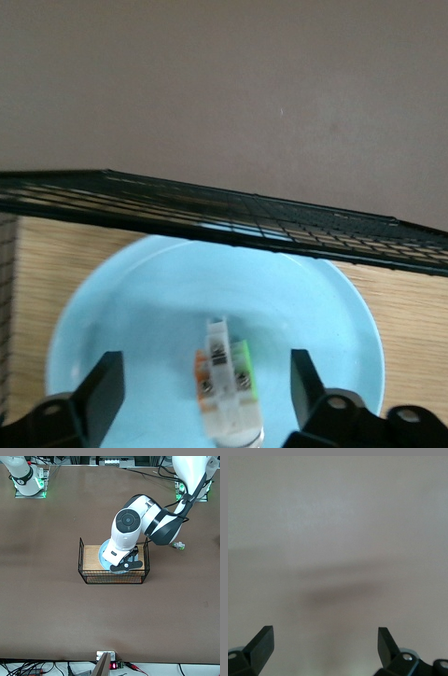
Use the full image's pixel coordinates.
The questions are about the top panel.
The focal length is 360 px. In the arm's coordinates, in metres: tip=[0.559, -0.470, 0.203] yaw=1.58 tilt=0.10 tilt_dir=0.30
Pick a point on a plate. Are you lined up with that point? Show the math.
Plate: pixel (135, 309)
Where the gripper would land: (210, 319)
Gap right in the picture ≈ -0.042 m
Gap up in the picture ≈ 0.009 m
Picture right, in the arm's axes = (cos(yaw), sin(yaw)) = (cos(1.58), sin(1.58)) = (-0.009, 1.000)
Picture up, in the arm's axes = (-sin(yaw), cos(yaw)) = (-1.000, -0.009)
Move = gap right * picture right + gap up * picture up = -0.042 * (-0.009, 1.000) + 0.009 * (-1.000, -0.009) = (-0.009, -0.042) m
Goal = tip + move = (0.559, -0.470) + (-0.009, -0.042) = (0.550, -0.512) m
Length of the move = sqrt((-0.009)^2 + (-0.042)^2) = 0.043 m
Lined up (within 0.02 m)? 0.043 >= 0.02, so no
